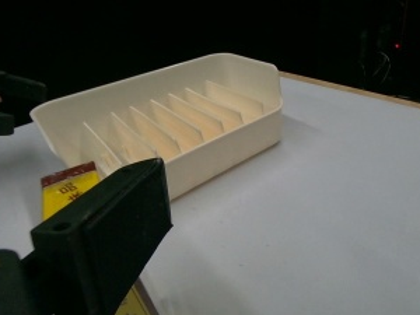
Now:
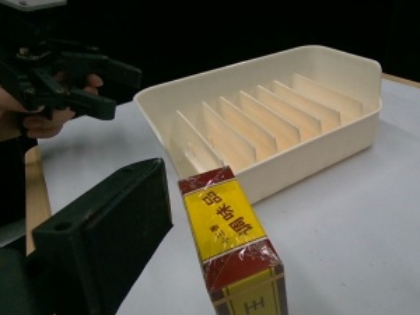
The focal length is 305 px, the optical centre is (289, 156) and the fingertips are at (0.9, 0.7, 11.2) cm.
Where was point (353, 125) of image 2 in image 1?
[254, 124]
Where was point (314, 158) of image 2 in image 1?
[219, 158]
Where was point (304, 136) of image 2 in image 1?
[206, 137]
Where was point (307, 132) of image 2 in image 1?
[209, 133]
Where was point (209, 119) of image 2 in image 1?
[119, 129]
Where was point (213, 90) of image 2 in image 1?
[121, 100]
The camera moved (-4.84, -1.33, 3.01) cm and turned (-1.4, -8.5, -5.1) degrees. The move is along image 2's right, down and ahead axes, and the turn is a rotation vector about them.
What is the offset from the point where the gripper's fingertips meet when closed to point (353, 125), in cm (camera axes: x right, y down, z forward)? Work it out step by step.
Match in image 1: (254, 124)
Lens distortion: small
Without the rotation = (254, 124) rotated by (1.4, 8.5, 5.1) degrees = (303, 116)
Shift in x = 303 - 353 = -50 px
Pixels from centre = 303 - 289 = 14 px
Depth = (focal length · move right - pixels from centre · move ahead) / shift = (305 · (-4.84) - 14 · 3.01) / (-50) = (-1476.2 - 42.14) / (-50) = -1518.34 / (-50) = 30.4 cm
Right of the camera = (x - centre x) · depth / focal length = (353 - 289) · 30.4 / 305 = 6.4 cm
Down from the camera = (y - centre y) · depth / focal length = (125 - 156) · 30.4 / 305 = -3.1 cm
Offset = (right, down, depth) - fingertips = (6.4, -3.1, 30.4) - (0.9, 0.7, 11.2) = (5.5, -3.8, 19.2) cm
Would closing now pinch that exact spot? no
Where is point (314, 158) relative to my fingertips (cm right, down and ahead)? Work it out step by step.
Match in image 1: (219, 158)
Lens distortion: small
Without the rotation = (219, 158) rotated by (1.4, 8.5, 5.1) degrees = (266, 146)
Shift in x = 266 - 314 = -48 px
Pixels from centre = 266 - 289 = -23 px
Depth = (focal length · move right - pixels from centre · move ahead) / shift = (305 · (-4.84) - (-23) · 3.01) / (-48) = (-1476.2 - (-69.23)) / (-48) = -1406.97 / (-48) = 29.3 cm
Right of the camera = (x - centre x) · depth / focal length = (314 - 289) · 29.3 / 305 = 2.4 cm
Down from the camera = (y - centre y) · depth / focal length = (158 - 156) · 29.3 / 305 = 0.2 cm
Offset = (right, down, depth) - fingertips = (2.4, 0.2, 29.3) - (0.9, 0.7, 11.2) = (1.5, -0.5, 18.1) cm
Would closing now pinch that exact spot? no
